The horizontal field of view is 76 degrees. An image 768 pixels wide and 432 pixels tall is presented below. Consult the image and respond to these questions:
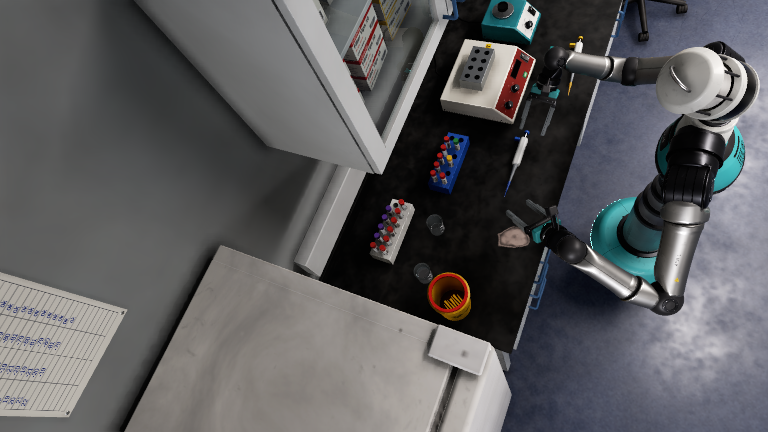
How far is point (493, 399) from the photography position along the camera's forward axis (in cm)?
118.1

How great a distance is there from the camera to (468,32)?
1.983m

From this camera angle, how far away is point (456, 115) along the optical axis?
1.849m

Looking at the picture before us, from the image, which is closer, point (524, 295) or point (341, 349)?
point (341, 349)

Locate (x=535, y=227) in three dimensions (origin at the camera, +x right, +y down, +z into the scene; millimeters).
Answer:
(410, 31, 1338)

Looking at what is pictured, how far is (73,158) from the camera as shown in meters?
0.786

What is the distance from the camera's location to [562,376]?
2148mm

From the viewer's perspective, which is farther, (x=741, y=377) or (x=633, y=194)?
(x=633, y=194)

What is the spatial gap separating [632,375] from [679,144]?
4.192 ft

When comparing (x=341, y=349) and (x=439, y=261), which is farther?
(x=439, y=261)

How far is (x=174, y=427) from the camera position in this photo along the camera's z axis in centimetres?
97.6

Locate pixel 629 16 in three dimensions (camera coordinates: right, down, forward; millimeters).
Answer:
(1365, -1110, 2750)

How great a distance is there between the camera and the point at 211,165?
1069 mm

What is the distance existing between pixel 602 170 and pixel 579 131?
0.862 meters

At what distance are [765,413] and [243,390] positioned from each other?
2041 millimetres

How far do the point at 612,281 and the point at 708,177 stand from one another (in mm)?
323

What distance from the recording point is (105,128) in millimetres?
822

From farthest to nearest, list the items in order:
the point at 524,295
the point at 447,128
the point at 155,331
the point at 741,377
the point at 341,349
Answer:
1. the point at 741,377
2. the point at 447,128
3. the point at 524,295
4. the point at 155,331
5. the point at 341,349

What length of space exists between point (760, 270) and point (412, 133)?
1.613 meters

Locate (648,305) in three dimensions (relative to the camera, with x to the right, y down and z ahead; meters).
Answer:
(0.668, 0.226, 1.248)

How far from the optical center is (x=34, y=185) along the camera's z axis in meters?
0.743

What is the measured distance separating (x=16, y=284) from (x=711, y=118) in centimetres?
133.8

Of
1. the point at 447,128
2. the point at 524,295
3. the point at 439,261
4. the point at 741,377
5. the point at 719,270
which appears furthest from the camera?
the point at 719,270
